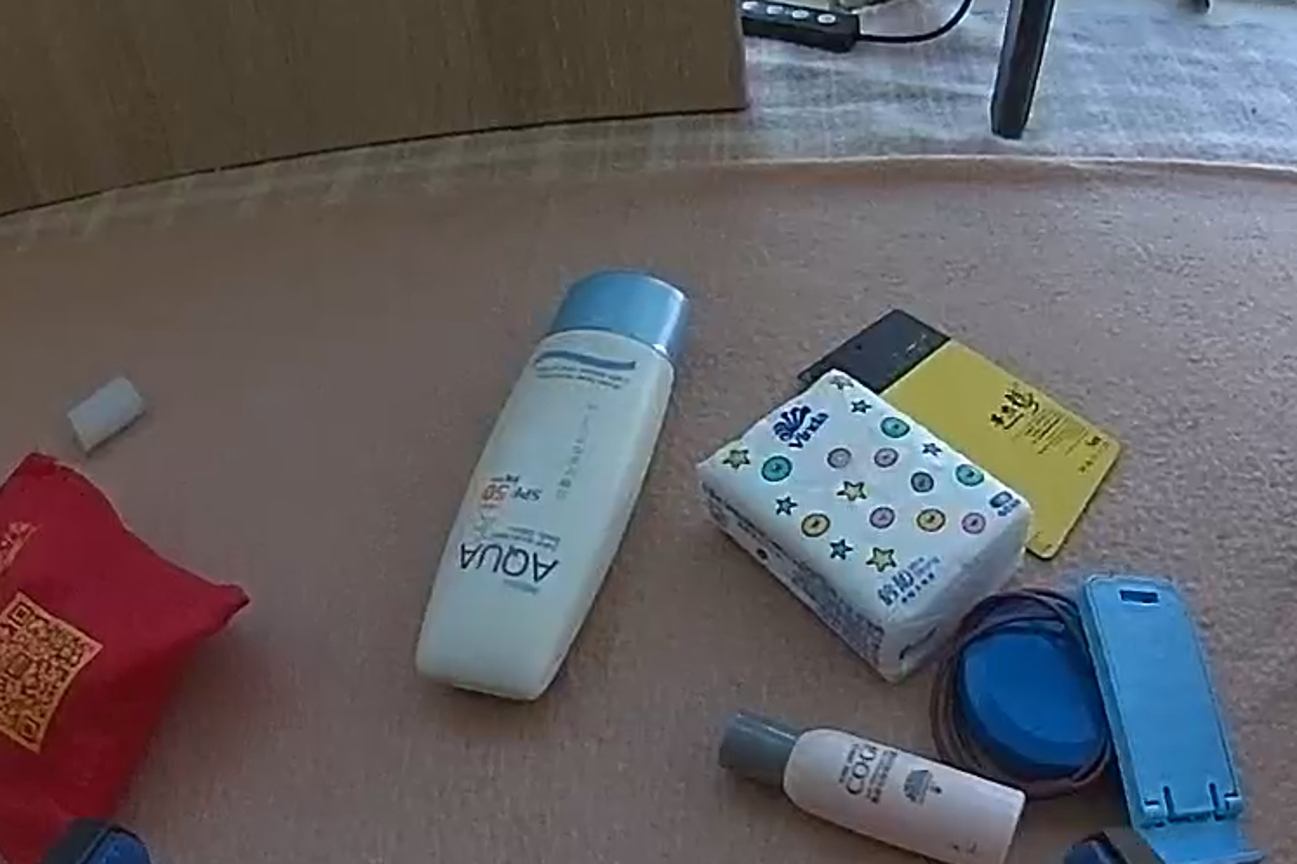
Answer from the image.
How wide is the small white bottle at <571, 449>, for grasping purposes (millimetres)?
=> My estimate is 45 mm.
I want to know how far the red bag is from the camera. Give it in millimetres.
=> Approximately 262 mm.
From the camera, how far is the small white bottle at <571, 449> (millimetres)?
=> Around 294 mm.
